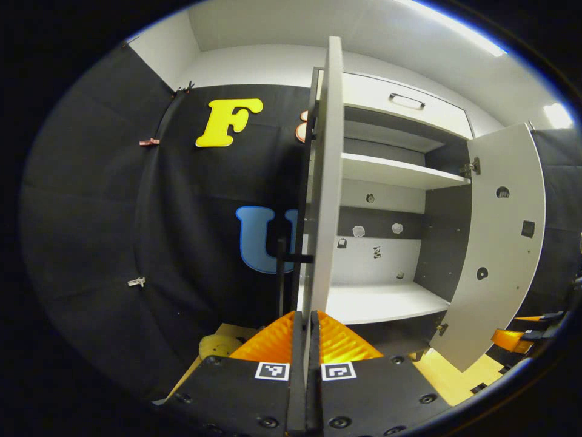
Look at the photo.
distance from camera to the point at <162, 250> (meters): 0.732
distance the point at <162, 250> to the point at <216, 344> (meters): 0.514
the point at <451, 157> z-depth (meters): 0.479
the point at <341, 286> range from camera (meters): 0.709
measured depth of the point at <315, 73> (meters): 0.398
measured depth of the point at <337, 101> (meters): 0.151
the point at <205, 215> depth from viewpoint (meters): 0.777
